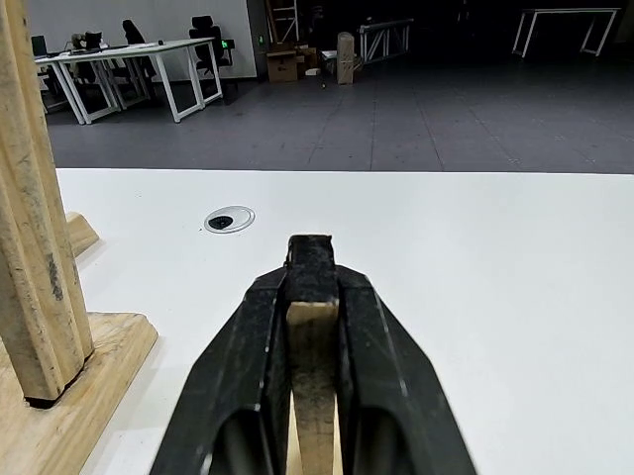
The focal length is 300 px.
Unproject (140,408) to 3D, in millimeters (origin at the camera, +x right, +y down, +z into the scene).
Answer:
(-107, 94, 186)

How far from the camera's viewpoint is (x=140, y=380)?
0.201 meters

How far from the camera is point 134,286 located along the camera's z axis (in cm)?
27.1

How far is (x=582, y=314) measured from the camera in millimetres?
222

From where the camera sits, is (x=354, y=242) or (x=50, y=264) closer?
(x=50, y=264)

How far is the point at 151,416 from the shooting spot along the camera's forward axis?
18.2 centimetres

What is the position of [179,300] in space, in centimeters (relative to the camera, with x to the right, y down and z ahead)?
(-11.4, 3.8, 25.5)

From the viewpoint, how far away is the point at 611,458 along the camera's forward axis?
15.1cm

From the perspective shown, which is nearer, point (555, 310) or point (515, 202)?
point (555, 310)

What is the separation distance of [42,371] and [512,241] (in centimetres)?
36.4

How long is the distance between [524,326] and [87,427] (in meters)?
0.288

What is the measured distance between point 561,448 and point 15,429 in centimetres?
28.9

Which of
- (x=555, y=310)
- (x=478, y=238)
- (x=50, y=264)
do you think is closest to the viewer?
(x=50, y=264)

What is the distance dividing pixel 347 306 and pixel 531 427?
0.558 ft

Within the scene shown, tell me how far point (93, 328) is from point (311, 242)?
0.189 metres

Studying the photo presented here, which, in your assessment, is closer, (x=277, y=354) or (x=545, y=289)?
(x=277, y=354)

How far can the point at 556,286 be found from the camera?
24.3 centimetres

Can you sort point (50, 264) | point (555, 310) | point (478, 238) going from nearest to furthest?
1. point (50, 264)
2. point (555, 310)
3. point (478, 238)

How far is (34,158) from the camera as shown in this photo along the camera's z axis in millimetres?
123

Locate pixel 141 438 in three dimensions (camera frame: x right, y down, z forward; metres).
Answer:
(-0.099, 0.105, 0.172)

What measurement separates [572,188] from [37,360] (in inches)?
19.85

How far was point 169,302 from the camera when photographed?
253 mm

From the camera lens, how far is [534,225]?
0.306m
